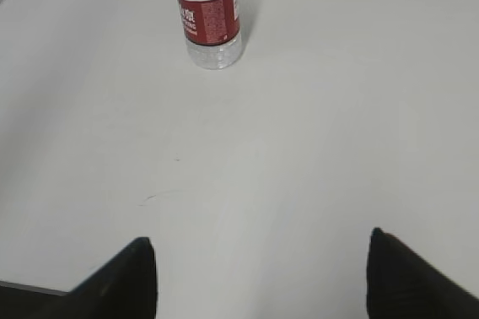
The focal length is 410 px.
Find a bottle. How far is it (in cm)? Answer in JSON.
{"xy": [208, 7], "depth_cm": 38.5}
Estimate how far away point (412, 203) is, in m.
0.374
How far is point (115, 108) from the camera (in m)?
0.444
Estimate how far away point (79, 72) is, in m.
0.476
